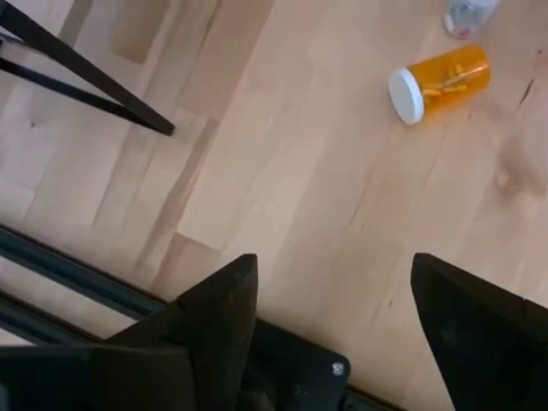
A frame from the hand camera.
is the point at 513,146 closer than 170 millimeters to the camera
no
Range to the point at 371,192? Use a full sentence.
From the lens, the point at 371,192 is about 313 millimeters away.
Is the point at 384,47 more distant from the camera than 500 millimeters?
no
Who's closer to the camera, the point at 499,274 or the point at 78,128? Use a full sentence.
Of the point at 499,274 and the point at 78,128, nearest the camera position is the point at 499,274.
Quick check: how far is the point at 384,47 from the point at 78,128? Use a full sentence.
The segment joining the point at 384,47 and the point at 78,128 has a length of 291 millimeters.
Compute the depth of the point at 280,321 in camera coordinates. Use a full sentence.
From where the picture was taken, the point at 280,321 is about 314 millimeters away.
